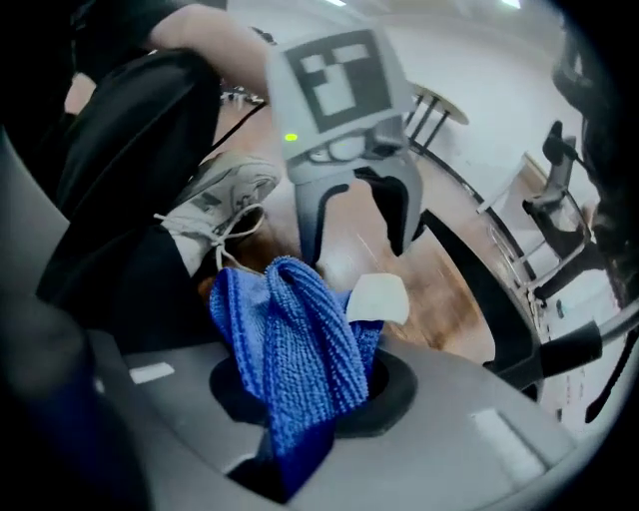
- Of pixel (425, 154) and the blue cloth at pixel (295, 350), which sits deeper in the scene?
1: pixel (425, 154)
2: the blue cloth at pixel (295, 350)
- 1
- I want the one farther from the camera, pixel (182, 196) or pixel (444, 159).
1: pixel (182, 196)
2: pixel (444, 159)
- 2
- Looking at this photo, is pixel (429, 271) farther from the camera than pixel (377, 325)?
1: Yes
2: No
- 1
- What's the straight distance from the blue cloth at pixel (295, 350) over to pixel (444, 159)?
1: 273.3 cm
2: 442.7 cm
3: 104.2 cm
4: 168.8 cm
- 1
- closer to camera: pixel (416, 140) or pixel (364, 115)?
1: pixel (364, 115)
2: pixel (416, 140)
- 1
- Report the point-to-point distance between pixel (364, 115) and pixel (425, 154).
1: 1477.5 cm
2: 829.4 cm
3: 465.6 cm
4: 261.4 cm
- 4
